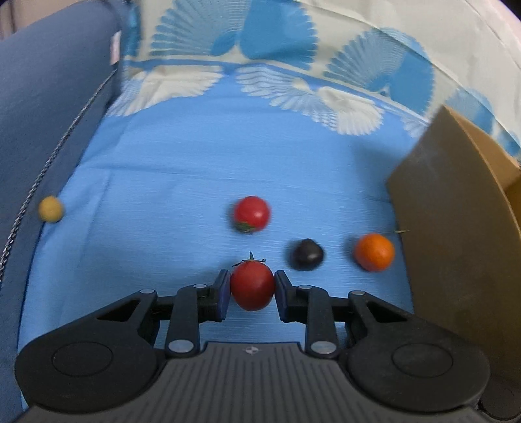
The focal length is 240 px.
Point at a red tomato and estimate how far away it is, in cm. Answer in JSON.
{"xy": [252, 286], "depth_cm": 13.8}
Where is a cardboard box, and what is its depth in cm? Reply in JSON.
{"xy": [456, 244], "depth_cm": 16.2}
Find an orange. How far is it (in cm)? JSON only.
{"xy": [374, 252], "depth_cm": 20.1}
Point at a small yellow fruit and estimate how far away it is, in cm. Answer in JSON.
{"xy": [51, 209], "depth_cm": 17.4}
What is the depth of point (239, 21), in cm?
29.3
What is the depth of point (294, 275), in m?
0.202
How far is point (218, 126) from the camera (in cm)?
27.8
